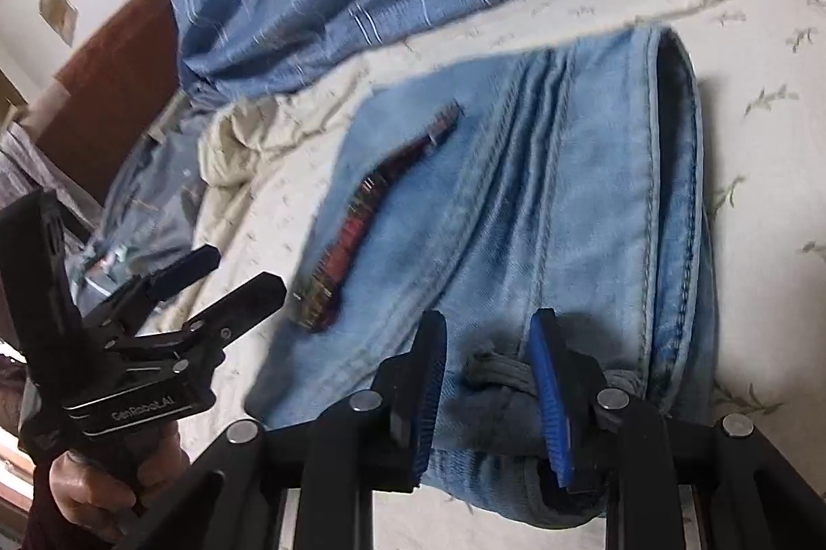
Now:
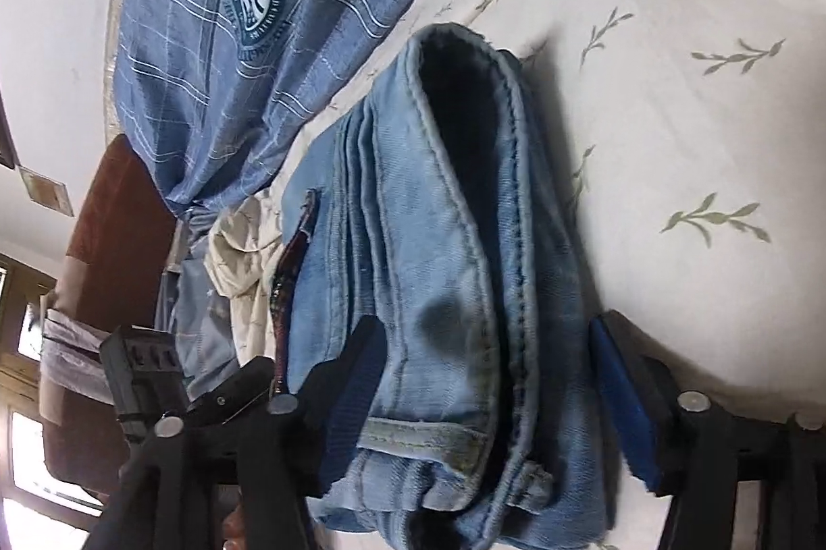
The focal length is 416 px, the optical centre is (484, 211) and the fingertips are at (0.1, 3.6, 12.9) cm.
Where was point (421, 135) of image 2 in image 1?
[642, 109]
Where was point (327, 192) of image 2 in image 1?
[475, 114]
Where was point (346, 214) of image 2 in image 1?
[505, 142]
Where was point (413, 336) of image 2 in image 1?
[558, 282]
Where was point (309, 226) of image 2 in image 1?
[441, 138]
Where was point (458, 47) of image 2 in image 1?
[670, 53]
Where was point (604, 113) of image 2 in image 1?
[759, 157]
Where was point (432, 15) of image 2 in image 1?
[567, 9]
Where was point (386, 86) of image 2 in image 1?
[604, 51]
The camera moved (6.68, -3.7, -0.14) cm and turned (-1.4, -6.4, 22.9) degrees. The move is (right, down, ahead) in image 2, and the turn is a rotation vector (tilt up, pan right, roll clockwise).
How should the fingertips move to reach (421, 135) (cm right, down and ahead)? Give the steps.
Match in image 1: (642, 109)
Lens distortion: small
Without the rotation = (642, 109) rotated by (1.4, 6.4, -22.9) degrees = (640, 28)
Disparity in x = 640 − 421 = 219 px
Pixels from centre = 640 − 484 = 156 px
Depth = (focal length × move right − pixels from centre × move ahead) ÷ disparity = (416 × 6.68 − 156 × (-0.14)) ÷ 219 = (2778.88 − (-21.84)) ÷ 219 = 2800.72 ÷ 219 = 12.8 cm
Right of the camera = (x − centre x) × depth ÷ focal length = (421 − 484) × 12.8 ÷ 416 = -1.9 cm
Down from the camera = (y − centre y) × depth ÷ focal length = (135 − 211) × 12.8 ÷ 416 = -2.3 cm
From the fingertips = (right, down, depth) − fingertips = (-1.9, -2.3, 12.8) − (0.1, 3.6, 12.9) = (-2.0, -5.9, -0.1) cm
Between the fingers? no
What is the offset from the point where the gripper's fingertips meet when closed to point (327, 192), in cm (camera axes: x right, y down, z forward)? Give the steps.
Match in image 1: (475, 114)
Lens distortion: small
Without the rotation = (475, 114) rotated by (1.4, 6.4, -22.9) degrees = (481, 106)
Disparity in x = 481 − 327 = 154 px
Pixels from centre = 481 − 484 = -3 px
Depth = (focal length × move right − pixels from centre × move ahead) ÷ disparity = (416 × 6.68 − (-3) × (-0.14)) ÷ 154 = (2778.88 − 0.42) ÷ 154 = 2778.46 ÷ 154 = 18.0 cm
Right of the camera ≈ -7.2 cm
Down from the camera ≈ -0.9 cm
From the fingertips = (right, down, depth) − fingertips = (-7.2, -0.9, 18.0) − (0.1, 3.6, 12.9) = (-7.3, -4.5, 5.1) cm
Between the fingers? no
